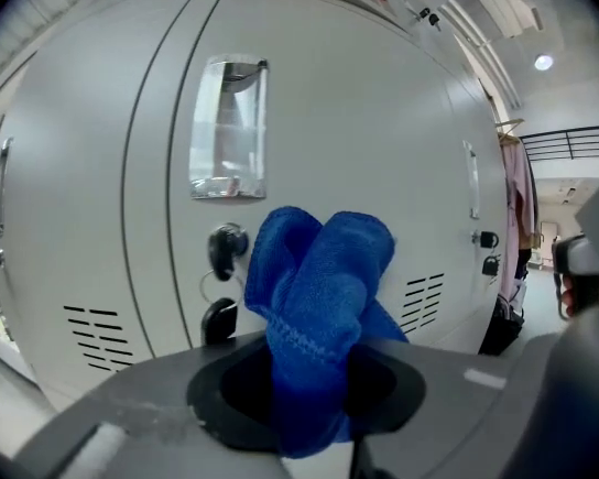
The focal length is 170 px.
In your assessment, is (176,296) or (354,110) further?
(354,110)

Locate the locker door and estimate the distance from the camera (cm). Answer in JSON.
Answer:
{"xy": [380, 123], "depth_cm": 11.0}

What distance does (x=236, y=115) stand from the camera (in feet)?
0.272

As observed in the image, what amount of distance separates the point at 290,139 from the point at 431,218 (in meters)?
0.141

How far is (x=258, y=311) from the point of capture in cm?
8.9

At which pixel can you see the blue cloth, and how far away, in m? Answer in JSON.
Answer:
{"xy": [320, 278], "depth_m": 0.086}

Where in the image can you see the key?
[218,317]

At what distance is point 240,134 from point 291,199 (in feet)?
0.162

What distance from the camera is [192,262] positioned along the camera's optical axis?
3.33 inches

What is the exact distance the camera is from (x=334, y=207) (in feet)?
0.344

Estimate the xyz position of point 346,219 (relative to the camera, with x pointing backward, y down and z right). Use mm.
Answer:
(-105, -13, 30)

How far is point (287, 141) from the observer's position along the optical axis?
0.093 metres

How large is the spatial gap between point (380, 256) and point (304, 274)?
2.11 inches

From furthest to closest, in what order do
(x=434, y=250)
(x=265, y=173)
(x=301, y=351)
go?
(x=434, y=250), (x=265, y=173), (x=301, y=351)

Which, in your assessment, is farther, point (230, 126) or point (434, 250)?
point (434, 250)

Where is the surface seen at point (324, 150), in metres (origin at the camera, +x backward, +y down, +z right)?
(-0.100, -0.058, 0.016)

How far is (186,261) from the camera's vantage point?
0.274 feet

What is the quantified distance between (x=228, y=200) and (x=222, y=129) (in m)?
0.043

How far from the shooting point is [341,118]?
0.101 meters

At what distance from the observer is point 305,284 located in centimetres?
8.5
